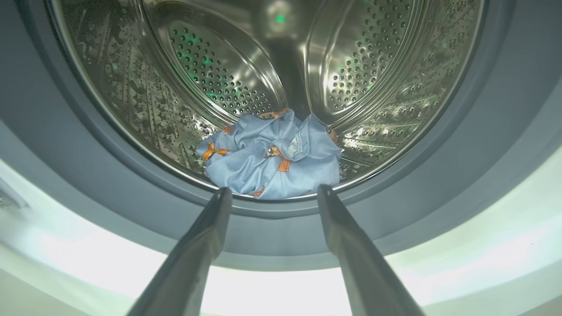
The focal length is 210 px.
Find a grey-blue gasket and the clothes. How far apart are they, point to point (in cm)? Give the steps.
Grey-blue gasket: at (505, 132), depth ≈ 10.3 cm
Clothes: at (272, 163), depth ≈ 23.6 cm
Difference across the image ≈ 12.5 cm
Depth difference = 23.6 - 10.3 = 13.3 cm
Straight-line distance = sqrt(difference across the image^2 + depth difference^2) = sqrt(12.5^2 + 13.3^2) = 18.3 cm
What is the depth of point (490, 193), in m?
0.111
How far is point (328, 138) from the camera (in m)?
0.252
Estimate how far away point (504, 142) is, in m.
0.104
